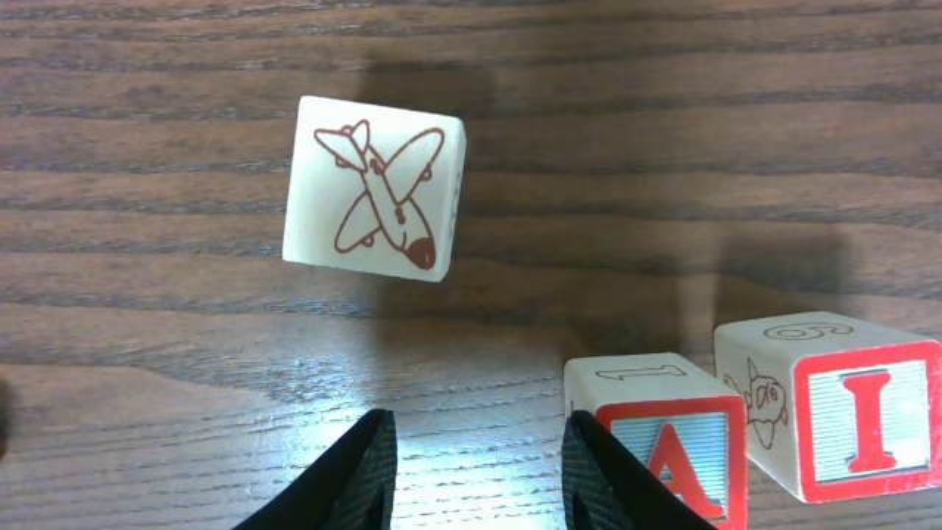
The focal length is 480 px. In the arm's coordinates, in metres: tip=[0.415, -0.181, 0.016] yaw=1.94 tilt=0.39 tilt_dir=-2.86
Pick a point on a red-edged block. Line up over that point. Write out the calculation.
Red-edged block: pixel (666, 407)
Spot straight below the gripper: (467, 393)
Gap right in the image: about 0.037 m
Gap up in the image: about 0.007 m, after correcting for the viewing angle (in raw pixels, the point is below the landing spot)
Image right, in the arm's axes = (cos(yaw), sin(yaw)) = (cos(1.94), sin(1.94)) = (-0.361, 0.933)
Image up, in the arm's axes = (-sin(yaw), cos(yaw)) = (-0.933, -0.361)
Move = gap right * image right + gap up * image up = 0.037 * (-0.361, 0.933) + 0.007 * (-0.933, -0.361) = (-0.020, 0.032) m
Target = tip + move = (0.415, -0.181) + (-0.020, 0.032) = (0.395, -0.149) m
Distance to move = sqrt((-0.020)^2 + 0.032^2) = 0.038 m
Lined up before the move (within 0.02 m)? 0.038 >= 0.02, so no
